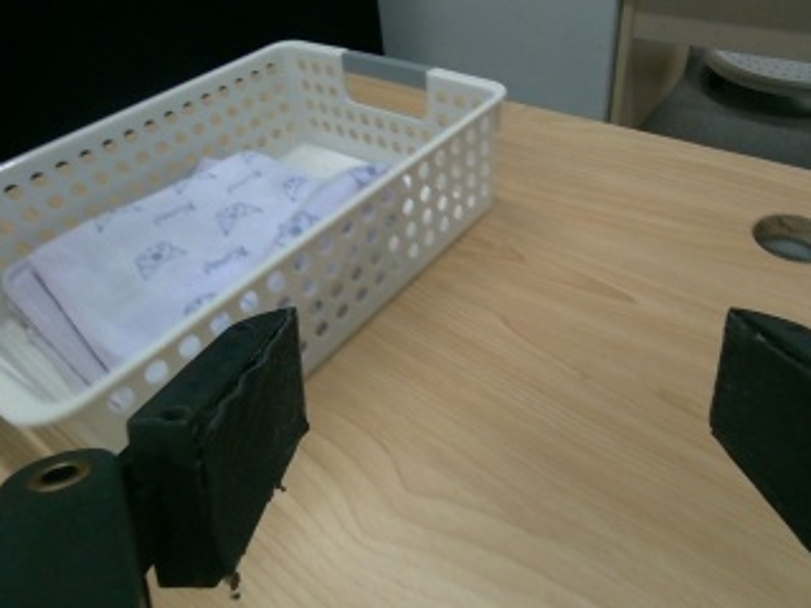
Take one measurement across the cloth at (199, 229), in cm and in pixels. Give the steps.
Real span ~ 18.3 cm
Edges: (30, 336), (294, 170)
Apparent span = sqrt((294 - 30)**2 + (336 - 170)**2) = 312 px
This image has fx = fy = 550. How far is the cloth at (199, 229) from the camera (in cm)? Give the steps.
Distance = focal length * real span / apparent span = 550 * 18.3 / 312 = 32.3 cm
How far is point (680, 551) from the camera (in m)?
0.212
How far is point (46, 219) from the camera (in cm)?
33.3
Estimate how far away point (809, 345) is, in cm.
7.9
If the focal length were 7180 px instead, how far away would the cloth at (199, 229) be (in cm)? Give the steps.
Distance = focal length * real span / apparent span = 7180 * 18.3 / 312 = 421.1 cm
